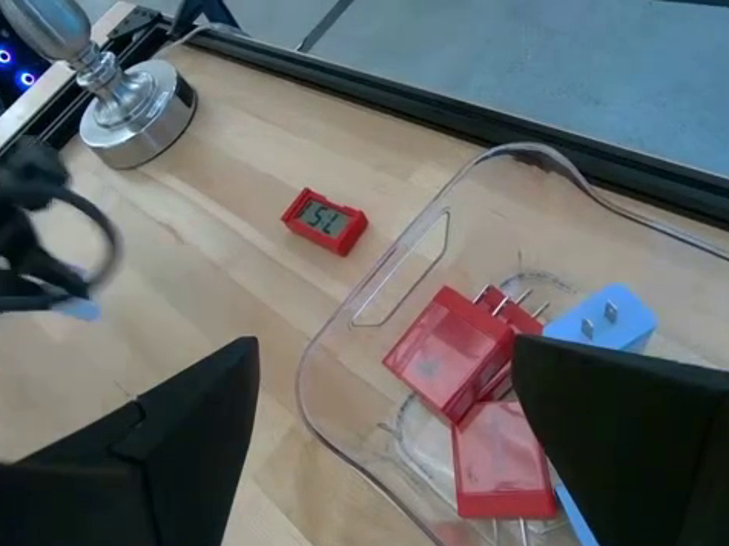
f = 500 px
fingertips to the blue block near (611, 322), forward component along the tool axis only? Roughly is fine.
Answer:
about 4 in
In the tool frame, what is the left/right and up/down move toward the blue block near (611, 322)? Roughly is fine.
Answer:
right by 4 in, down by 2 in
